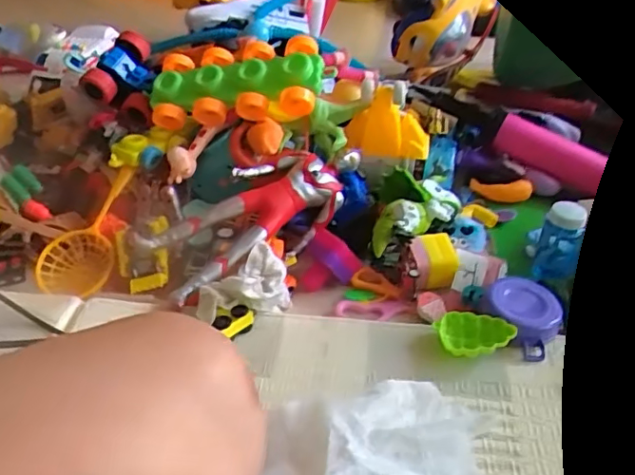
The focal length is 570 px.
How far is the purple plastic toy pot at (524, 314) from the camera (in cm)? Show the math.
Edge pixels: (486, 288), (544, 358)
True span ≈ 7.9 cm
Apparent span = sqrt((544 - 486)^2 + (358 - 288)^2) = 91 px
Distance from the camera = focal length * true span / apparent span = 570 * 7.9 / 91 = 49.5 cm
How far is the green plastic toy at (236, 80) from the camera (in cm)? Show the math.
Edge pixels: (149, 93), (323, 77)
True span ≈ 18.6 cm
Apparent span = sqrt((323 - 149)^2 + (93 - 77)^2) = 175 px
Distance from the camera = focal length * true span / apparent span = 570 * 18.6 / 175 = 60.6 cm
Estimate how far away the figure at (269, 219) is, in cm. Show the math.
Edge pixels: (132, 254), (358, 163)
True span ≈ 24.2 cm
Apparent span = sqrt((358 - 132)^2 + (254 - 163)^2) = 244 px
Distance from the camera = focal length * true span / apparent span = 570 * 24.2 / 244 = 56.5 cm
